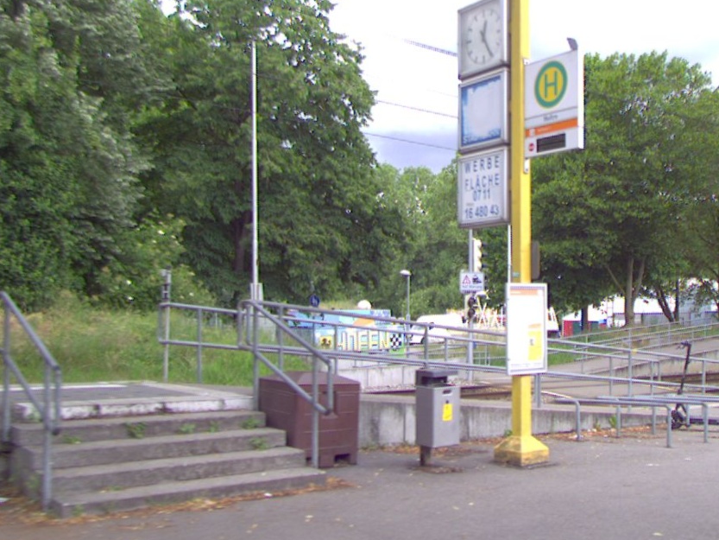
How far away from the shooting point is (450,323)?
10.3 metres

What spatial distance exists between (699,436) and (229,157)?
736 inches

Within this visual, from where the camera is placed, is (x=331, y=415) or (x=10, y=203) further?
(x=10, y=203)

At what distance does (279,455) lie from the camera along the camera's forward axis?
24.4 feet

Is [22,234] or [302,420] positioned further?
[22,234]

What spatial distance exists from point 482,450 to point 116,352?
11159mm

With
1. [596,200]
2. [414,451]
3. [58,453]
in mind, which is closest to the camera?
[58,453]

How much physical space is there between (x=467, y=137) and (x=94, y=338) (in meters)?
11.6

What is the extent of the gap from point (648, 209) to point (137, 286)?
66.6 ft

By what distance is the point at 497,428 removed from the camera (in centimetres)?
1053

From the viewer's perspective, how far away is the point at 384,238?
28680 millimetres

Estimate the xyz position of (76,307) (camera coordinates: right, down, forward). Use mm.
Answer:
(-6463, 840, 20239)

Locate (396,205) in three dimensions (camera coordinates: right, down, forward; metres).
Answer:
(1.26, -2.06, 28.60)

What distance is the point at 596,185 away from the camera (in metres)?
30.9

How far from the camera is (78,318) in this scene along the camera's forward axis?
1957 centimetres

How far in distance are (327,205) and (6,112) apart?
11.7 metres

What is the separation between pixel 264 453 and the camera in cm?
735

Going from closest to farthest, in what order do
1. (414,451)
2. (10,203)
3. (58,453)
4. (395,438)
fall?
1. (58,453)
2. (414,451)
3. (395,438)
4. (10,203)

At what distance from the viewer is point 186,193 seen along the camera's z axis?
25170 millimetres

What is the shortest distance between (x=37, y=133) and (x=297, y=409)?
13847 mm

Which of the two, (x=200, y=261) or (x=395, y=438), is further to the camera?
(x=200, y=261)

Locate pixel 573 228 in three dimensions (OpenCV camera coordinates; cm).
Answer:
(842, -155, 3315)

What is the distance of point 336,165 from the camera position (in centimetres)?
2687
